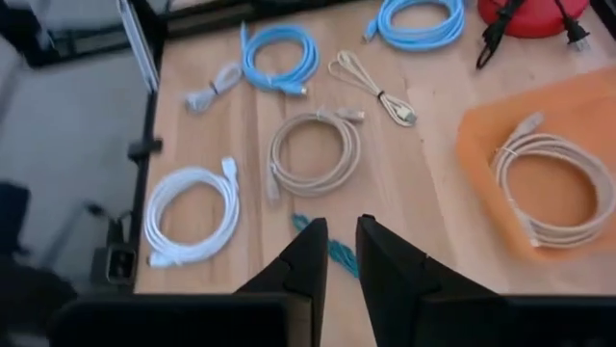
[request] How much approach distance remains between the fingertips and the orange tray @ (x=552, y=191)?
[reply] Approximately 254mm
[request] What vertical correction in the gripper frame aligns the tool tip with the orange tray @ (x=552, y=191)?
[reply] 96mm down
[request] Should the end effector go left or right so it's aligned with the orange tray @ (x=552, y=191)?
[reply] Right
